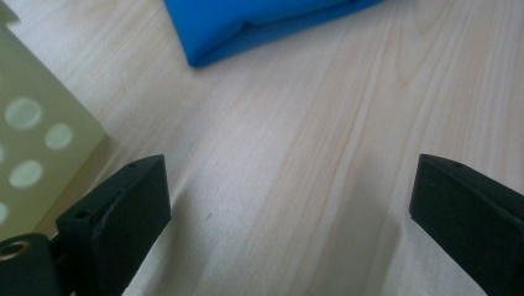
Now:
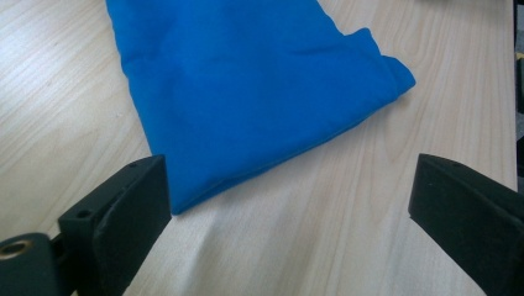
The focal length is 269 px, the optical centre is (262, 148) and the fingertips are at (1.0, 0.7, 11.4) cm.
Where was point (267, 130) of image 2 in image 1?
out of view
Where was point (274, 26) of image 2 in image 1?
out of view
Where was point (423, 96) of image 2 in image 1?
out of view
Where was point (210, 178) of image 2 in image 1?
[229, 22]
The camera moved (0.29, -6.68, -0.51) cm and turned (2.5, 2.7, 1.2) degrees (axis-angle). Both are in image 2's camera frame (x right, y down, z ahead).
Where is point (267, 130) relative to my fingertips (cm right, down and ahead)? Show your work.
In image 1: out of view, so can't triangulate
Estimated depth ≈ 14.2 cm
Right of the camera = (x − centre x) × depth ÷ focal length = (267 − 262) × 14.2 ÷ 269 = 0.3 cm
Down from the camera = (y − centre y) × depth ÷ focal length = (130 − 148) × 14.2 ÷ 269 = -1.0 cm
Offset = (right, down, depth) − fingertips = (0.3, -1.0, 14.2) − (1.0, 0.7, 11.4) = (-0.7, -1.7, 2.8) cm
Between the fingers? no
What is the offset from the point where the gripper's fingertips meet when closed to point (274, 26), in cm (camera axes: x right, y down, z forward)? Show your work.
In image 1: out of view, so can't triangulate
Estimated depth ≈ 18.8 cm
Right of the camera = (x − centre x) × depth ÷ focal length = (274 − 262) × 18.8 ÷ 269 = 0.8 cm
Down from the camera = (y − centre y) × depth ÷ focal length = (26 − 148) × 18.8 ÷ 269 = -8.5 cm
Offset = (right, down, depth) − fingertips = (0.8, -8.5, 18.8) − (1.0, 0.7, 11.4) = (-0.2, -9.2, 7.4) cm
Between the fingers? no
